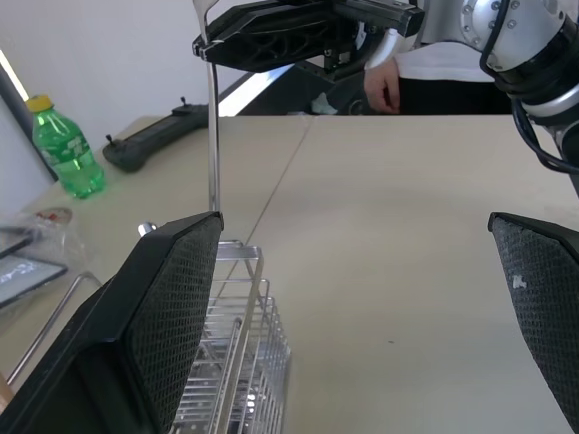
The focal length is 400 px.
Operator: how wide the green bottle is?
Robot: 2.5 inches
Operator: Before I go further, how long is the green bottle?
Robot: 6.3 inches
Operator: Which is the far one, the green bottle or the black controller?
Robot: the black controller
